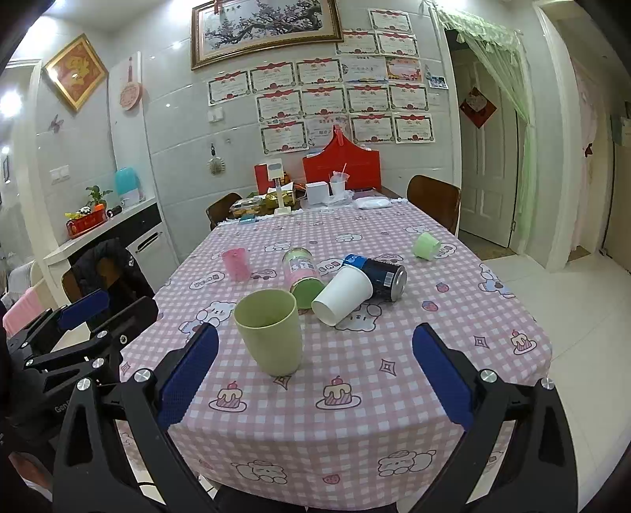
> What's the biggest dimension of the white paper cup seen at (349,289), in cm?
10 cm
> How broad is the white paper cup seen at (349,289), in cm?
6 cm
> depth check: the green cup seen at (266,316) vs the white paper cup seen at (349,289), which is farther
The white paper cup
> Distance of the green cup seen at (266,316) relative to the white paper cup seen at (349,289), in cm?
14 cm
